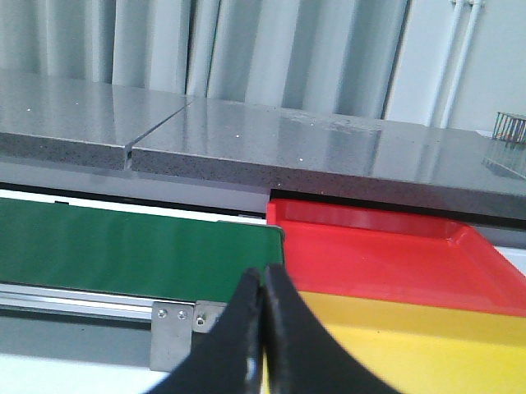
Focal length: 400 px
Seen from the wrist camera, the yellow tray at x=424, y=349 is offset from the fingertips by 15.8 centimeters to the right.
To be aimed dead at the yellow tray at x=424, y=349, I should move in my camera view down.
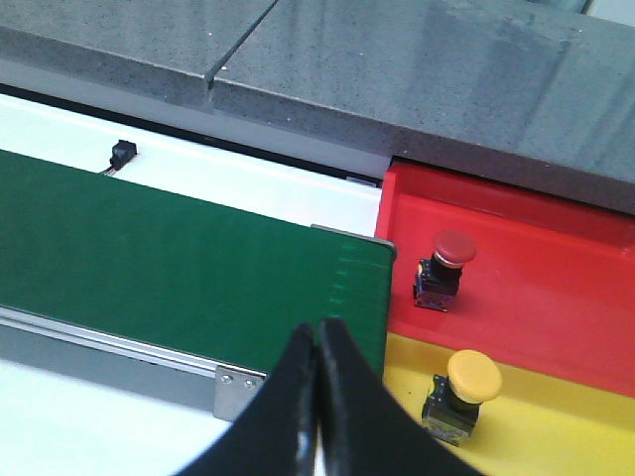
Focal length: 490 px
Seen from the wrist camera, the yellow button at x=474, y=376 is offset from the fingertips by 10.6 centimeters to the right.
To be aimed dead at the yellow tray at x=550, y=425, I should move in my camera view down.
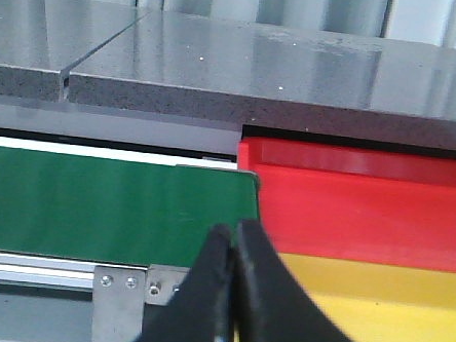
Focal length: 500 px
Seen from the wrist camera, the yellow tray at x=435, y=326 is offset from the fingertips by 15.7 centimeters to the right.
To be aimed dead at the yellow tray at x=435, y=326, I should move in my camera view down.
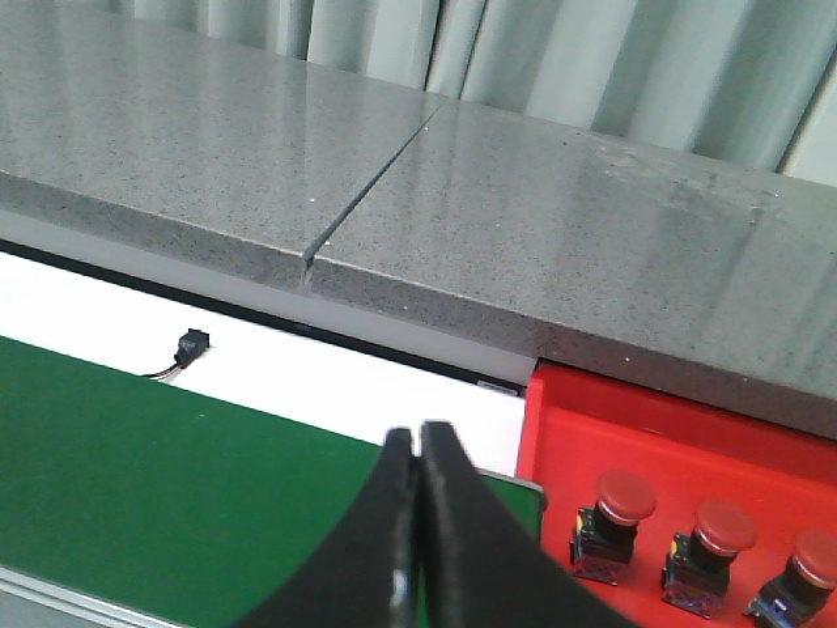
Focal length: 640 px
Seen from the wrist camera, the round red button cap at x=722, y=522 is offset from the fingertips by 19.0 centimeters to the right.
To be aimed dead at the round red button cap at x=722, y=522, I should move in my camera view down.
